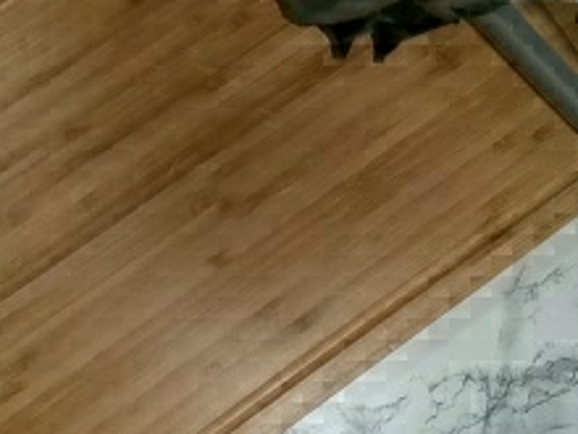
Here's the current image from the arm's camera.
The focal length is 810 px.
From the lens, point [466, 27] is about 0.443 metres away.
The cutting board located at [177, 230] appears at a camera distance of 0.421 metres.
In camera coordinates, point [287, 288] has a depth of 0.419 metres.
In camera coordinates, point [182, 245] has a depth of 0.420 metres.
In this image, the depth of point [316, 240] is roughly 0.424 metres.
The depth of point [508, 222] is 0.427 metres.
The image puts point [463, 309] at a depth of 0.437 metres.
